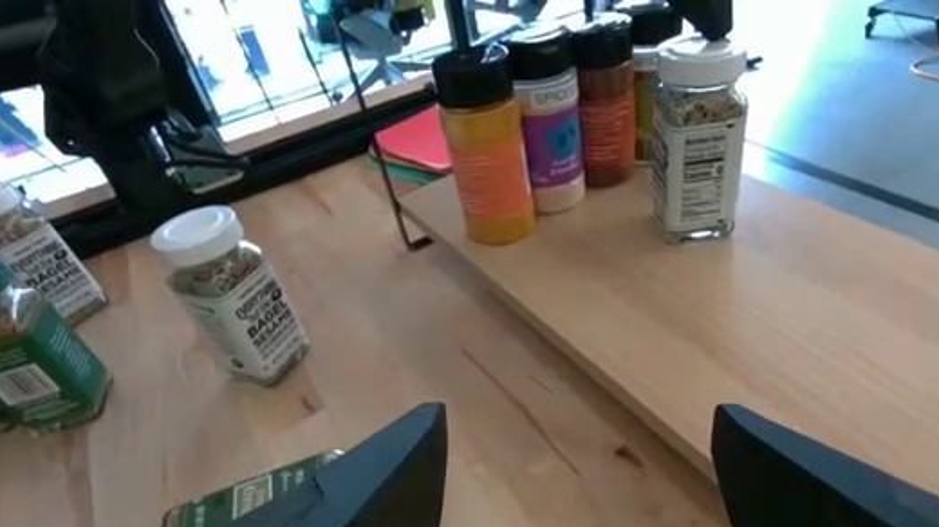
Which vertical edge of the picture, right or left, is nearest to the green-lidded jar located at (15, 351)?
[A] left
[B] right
A
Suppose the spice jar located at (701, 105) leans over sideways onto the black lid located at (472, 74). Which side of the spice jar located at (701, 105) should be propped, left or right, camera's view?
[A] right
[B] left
B
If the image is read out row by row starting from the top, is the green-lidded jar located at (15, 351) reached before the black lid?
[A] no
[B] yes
A
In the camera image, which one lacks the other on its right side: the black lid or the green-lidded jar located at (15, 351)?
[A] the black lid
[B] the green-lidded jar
A
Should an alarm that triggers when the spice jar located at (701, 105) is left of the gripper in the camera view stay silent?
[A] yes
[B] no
A
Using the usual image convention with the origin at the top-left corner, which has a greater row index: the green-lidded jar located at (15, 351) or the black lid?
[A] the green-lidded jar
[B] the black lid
A
